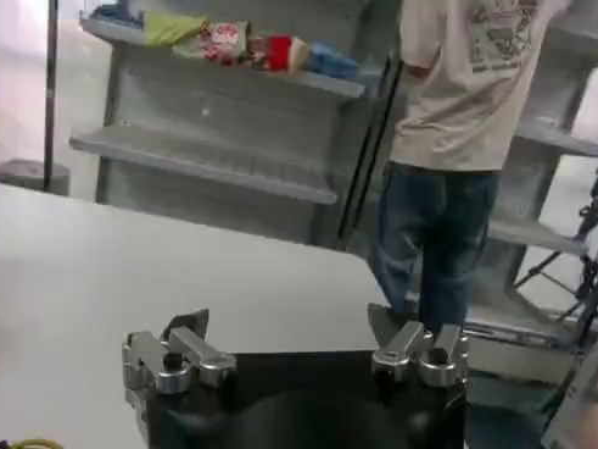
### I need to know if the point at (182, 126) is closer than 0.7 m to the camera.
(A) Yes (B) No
(B) No

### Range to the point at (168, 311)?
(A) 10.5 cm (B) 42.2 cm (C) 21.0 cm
(B) 42.2 cm

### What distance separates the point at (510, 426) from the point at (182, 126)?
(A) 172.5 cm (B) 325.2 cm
(A) 172.5 cm

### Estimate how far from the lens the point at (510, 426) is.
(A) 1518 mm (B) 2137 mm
(A) 1518 mm

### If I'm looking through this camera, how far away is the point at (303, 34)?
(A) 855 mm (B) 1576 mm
(B) 1576 mm

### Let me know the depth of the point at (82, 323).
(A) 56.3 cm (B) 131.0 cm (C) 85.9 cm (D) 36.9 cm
(D) 36.9 cm

